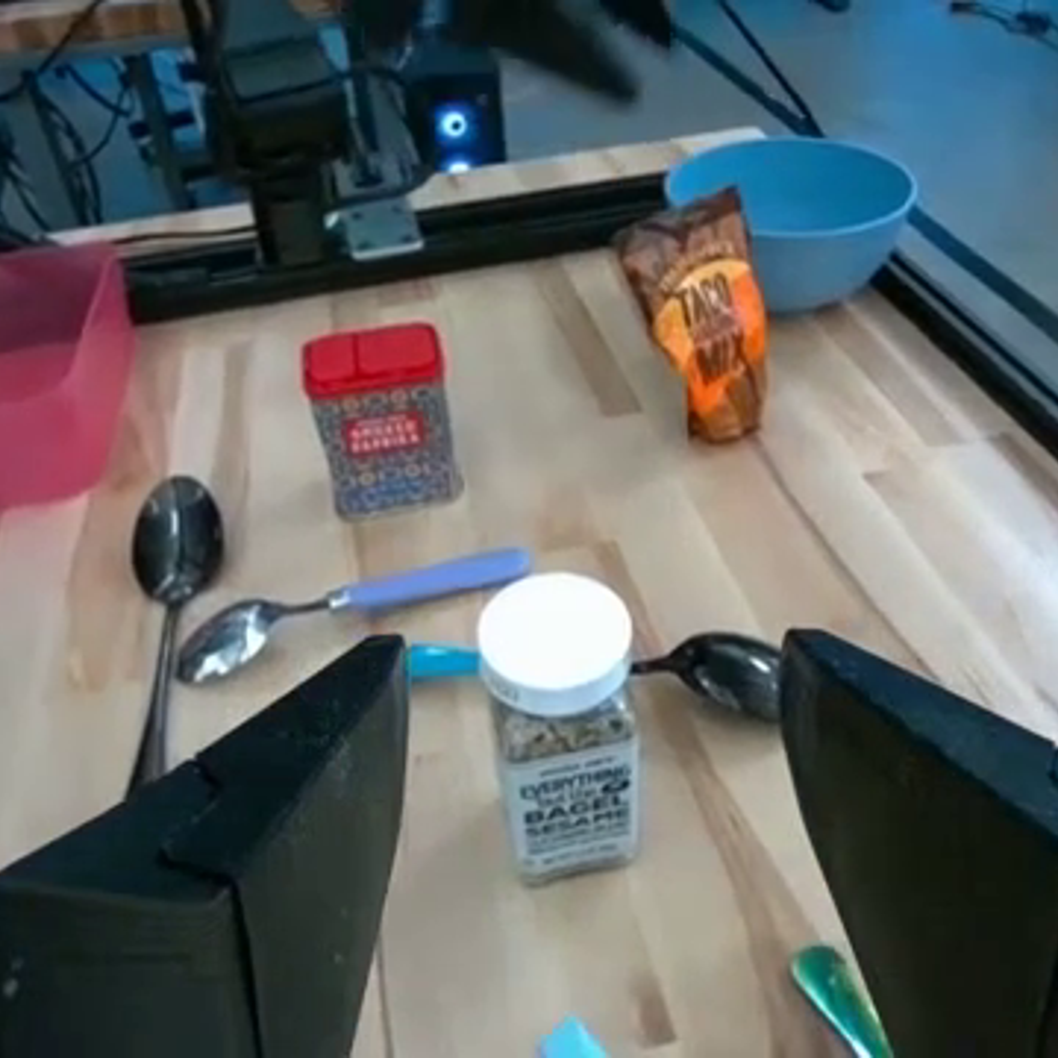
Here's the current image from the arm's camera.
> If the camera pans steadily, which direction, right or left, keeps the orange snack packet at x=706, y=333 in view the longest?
right
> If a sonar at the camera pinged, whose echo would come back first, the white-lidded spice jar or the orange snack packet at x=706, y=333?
the white-lidded spice jar
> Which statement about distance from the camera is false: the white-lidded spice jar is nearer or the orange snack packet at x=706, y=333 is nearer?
the orange snack packet is nearer
